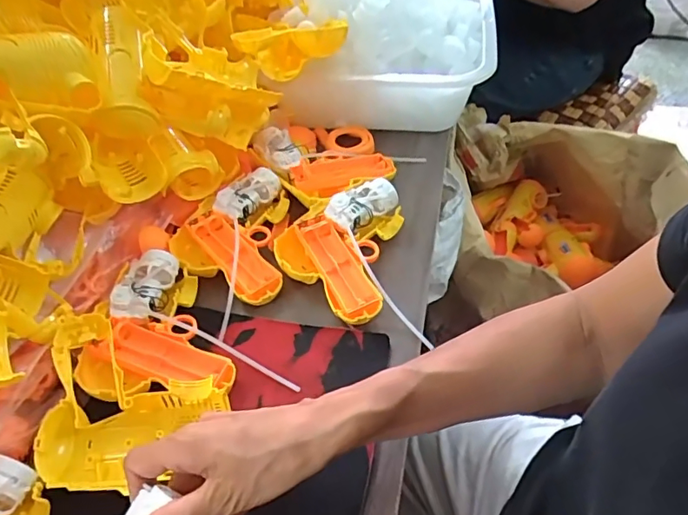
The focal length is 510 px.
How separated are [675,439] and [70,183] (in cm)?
46.7

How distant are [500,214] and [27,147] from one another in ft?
2.597

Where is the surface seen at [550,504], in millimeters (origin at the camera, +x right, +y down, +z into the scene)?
(130, 155, 323)

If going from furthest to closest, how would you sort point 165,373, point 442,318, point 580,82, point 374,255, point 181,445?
point 580,82
point 442,318
point 374,255
point 165,373
point 181,445

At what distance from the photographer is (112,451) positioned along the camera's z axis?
385mm

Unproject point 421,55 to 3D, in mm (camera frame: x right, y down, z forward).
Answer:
(93, -243, 616)

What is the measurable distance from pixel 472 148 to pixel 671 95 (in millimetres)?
1428

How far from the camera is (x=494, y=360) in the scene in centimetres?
33.2

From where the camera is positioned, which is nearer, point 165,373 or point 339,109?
point 165,373

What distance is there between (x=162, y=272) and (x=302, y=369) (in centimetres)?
15.5

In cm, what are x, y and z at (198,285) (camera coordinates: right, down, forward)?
(-13.5, 2.6, 47.5)

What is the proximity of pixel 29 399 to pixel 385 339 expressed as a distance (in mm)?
283

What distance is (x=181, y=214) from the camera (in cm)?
54.2

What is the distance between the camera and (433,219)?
1.761 ft

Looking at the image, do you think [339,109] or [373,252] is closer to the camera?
[373,252]

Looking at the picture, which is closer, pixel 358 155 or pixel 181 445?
pixel 181 445

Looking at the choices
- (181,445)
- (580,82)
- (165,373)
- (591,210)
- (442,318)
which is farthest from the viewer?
(580,82)

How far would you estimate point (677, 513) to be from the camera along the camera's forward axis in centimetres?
20.2

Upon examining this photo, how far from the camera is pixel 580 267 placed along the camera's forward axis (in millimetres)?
817

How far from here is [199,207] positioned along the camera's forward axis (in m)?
0.516

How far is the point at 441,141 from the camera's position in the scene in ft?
2.051

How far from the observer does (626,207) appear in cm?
82.8

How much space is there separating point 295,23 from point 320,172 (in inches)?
7.57
